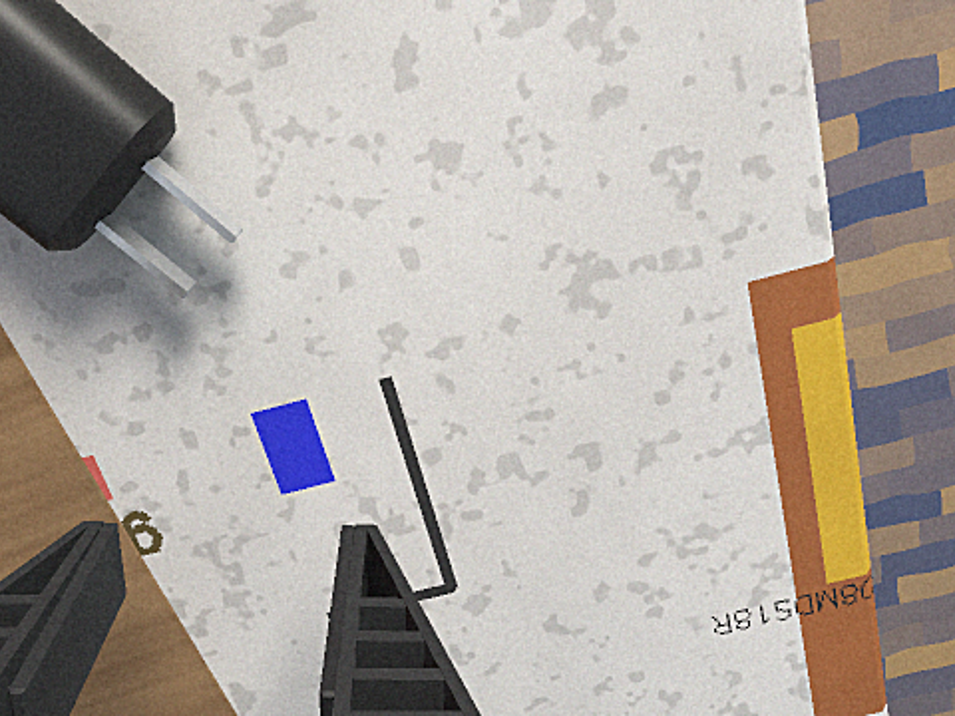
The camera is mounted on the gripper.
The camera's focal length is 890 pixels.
the plug at <18, 114> ahead of fingertips along the approach axis - 0.012 metres
wrist frame vert delta from the gripper's centerline to the plug at <18, 114> - up 0.070 metres
the surface at <544, 122> along-axis offset from the jaw tips - 0.031 metres
